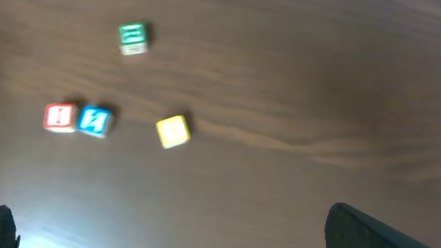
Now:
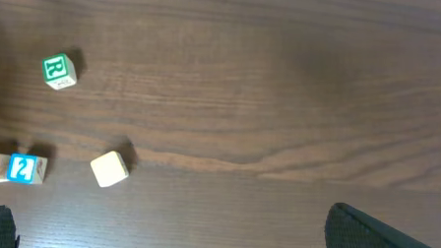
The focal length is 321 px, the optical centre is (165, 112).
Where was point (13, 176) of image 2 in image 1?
[83, 127]
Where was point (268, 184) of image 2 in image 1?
[314, 166]
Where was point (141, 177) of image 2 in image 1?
[199, 144]
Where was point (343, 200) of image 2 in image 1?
[381, 189]
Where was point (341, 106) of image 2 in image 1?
[387, 105]
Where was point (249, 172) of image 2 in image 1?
[297, 153]
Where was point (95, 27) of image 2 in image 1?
[168, 4]
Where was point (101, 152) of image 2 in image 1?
[163, 116]
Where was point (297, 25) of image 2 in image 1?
[355, 26]
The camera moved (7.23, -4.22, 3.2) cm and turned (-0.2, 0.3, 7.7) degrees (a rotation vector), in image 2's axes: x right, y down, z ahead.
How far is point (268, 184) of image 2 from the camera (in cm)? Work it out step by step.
Same point in image 1: (314, 166)
Lens distortion: small
Corrected for the turn = (314, 166) rotated by (0.2, -0.3, -7.7) degrees = (318, 144)
Shift in x = 318 − 268 = 50 px
Pixels from centre = 318 − 165 = 153 px
Depth = (focal length × move right − pixels from centre × move ahead) ÷ shift = (321 × 7.23 − 153 × 3.2) ÷ 50 = (2320.83 − 489.6) ÷ 50 = 1831.23 ÷ 50 = 36.6 cm
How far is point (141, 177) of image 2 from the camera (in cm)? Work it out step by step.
Same point in image 1: (199, 144)
Lens distortion: small
Corrected for the turn = (199, 144) rotated by (0.2, -0.3, -7.7) degrees = (201, 138)
Shift in x = 201 − 141 = 60 px
Pixels from centre = 201 − 165 = 36 px
Depth = (focal length × move right − pixels from centre × move ahead) ÷ shift = (321 × 7.23 − 36 × 3.2) ÷ 60 = (2320.83 − 115.2) ÷ 60 = 2205.63 ÷ 60 = 36.8 cm
